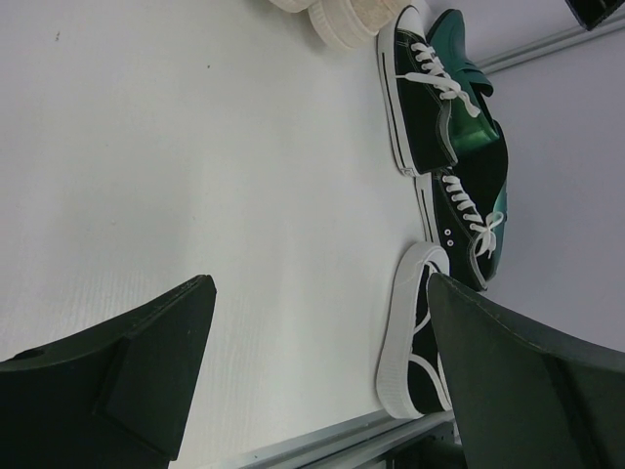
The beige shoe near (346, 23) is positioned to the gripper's right.
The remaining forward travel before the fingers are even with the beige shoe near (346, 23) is 32 cm.
